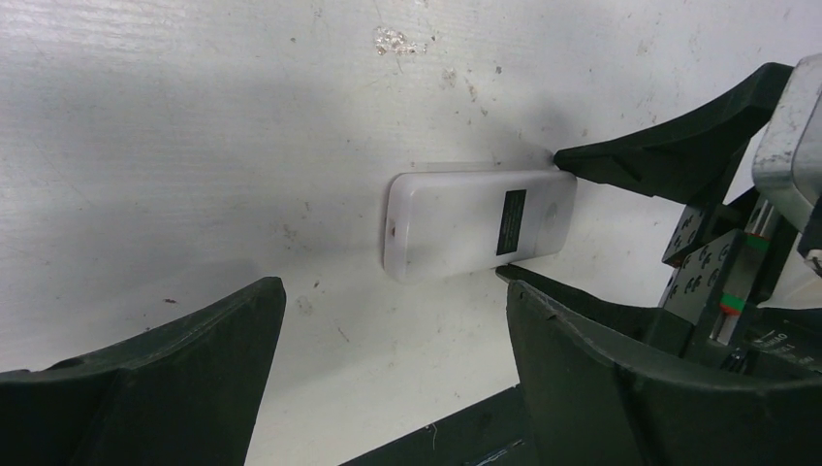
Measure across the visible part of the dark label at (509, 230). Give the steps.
Actual span ~ 3.6 cm
Endpoints: (506, 253), (516, 191)
Apparent span = sqrt((516 - 506)**2 + (253 - 191)**2) = 63 px
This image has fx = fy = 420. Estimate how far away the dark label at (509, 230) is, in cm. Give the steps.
Depth = focal length * actual span / apparent span = 420 * 3.6 / 63 = 24.0 cm
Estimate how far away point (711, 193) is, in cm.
20.2
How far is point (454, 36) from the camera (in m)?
0.196
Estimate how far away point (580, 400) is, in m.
0.085
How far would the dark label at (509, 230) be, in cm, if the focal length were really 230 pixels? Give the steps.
Depth = focal length * actual span / apparent span = 230 * 3.6 / 63 = 13.1 cm
